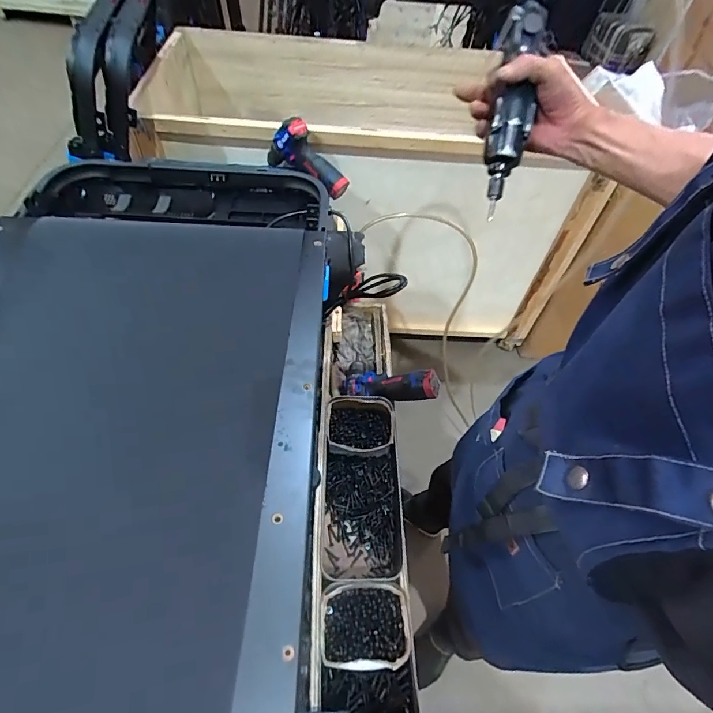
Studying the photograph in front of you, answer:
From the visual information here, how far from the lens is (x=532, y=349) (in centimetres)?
166.2

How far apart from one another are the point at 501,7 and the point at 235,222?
148.0 centimetres

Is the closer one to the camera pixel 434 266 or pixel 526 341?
pixel 434 266

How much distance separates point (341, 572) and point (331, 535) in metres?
0.06

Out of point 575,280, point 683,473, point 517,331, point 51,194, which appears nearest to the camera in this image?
point 683,473

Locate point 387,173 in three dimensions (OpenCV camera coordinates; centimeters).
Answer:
(8.4, -48.7, 114.6)

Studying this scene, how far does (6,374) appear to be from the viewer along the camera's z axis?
0.52 metres

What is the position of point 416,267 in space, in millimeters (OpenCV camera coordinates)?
(205, -301, 1462)

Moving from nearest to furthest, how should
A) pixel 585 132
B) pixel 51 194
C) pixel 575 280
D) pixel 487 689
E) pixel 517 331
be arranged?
pixel 585 132
pixel 51 194
pixel 487 689
pixel 575 280
pixel 517 331

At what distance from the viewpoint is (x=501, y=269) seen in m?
1.47

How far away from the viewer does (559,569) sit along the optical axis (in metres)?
0.39

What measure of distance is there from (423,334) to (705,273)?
144.0cm

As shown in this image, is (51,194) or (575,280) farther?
(575,280)

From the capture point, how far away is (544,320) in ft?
5.17

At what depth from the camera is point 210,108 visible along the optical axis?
5.222ft

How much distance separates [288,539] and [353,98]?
1577 millimetres

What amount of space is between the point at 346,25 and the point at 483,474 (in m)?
1.73

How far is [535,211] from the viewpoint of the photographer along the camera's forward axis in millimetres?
1333

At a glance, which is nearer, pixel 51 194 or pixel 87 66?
pixel 51 194

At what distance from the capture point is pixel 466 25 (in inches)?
68.45

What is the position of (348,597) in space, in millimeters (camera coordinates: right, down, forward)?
(-12, 352, 627)

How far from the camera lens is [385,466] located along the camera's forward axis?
0.77m

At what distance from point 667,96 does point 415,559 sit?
5.308 ft
